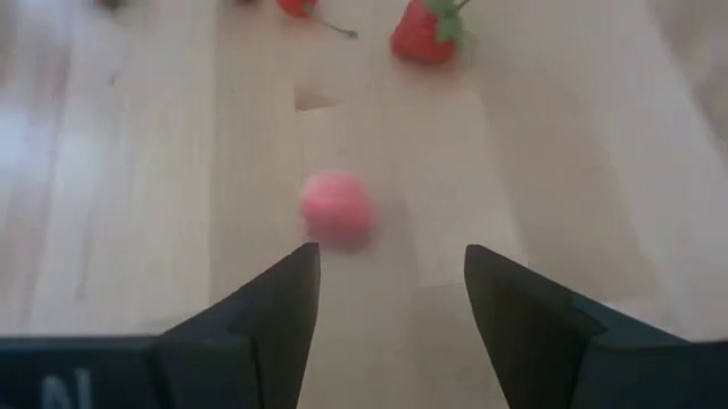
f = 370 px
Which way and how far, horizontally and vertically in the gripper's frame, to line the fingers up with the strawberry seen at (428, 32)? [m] Move the gripper 0.020m to the right and 0.071m up.
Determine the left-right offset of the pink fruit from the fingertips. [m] That's 0.020m to the left.
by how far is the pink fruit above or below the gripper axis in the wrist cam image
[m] 0.003m up.
